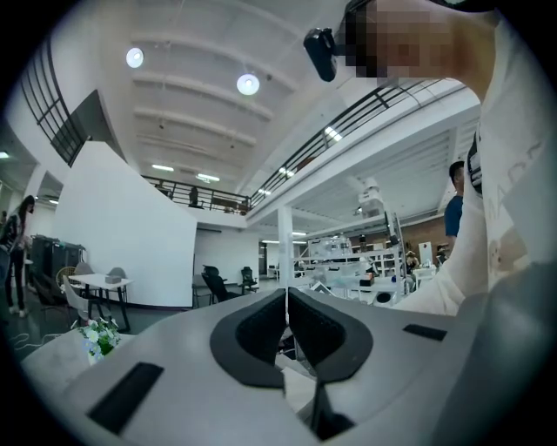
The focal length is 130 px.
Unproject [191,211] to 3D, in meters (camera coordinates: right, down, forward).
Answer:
(-3.095, -0.410, 3.951)

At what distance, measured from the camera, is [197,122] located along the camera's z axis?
4044mm

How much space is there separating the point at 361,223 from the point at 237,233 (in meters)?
4.911

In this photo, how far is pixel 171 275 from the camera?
2263 mm

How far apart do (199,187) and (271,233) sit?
3.680 metres

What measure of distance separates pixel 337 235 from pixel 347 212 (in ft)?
8.014

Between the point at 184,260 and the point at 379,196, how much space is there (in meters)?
3.908

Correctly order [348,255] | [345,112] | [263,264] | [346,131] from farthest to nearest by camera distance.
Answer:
[263,264] → [346,131] → [345,112] → [348,255]

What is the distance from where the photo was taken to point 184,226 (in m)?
2.700

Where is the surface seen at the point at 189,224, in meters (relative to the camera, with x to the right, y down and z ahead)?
(-2.220, 0.025, 2.773)

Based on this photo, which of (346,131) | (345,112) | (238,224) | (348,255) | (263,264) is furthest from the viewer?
(263,264)

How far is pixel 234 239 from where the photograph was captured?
5397 millimetres

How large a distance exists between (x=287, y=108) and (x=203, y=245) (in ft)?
20.145

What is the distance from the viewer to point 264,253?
6.177m

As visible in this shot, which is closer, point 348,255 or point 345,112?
point 348,255

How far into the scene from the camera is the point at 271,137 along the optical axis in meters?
4.796

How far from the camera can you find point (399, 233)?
64.85 inches

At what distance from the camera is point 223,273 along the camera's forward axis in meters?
4.802

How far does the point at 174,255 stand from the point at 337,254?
10.871ft

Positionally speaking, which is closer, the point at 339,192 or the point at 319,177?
the point at 319,177

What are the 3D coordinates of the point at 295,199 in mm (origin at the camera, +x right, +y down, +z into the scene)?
(314, -568, 3037)

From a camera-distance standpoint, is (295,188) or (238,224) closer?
(295,188)

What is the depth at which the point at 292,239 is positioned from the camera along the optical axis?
10.178ft
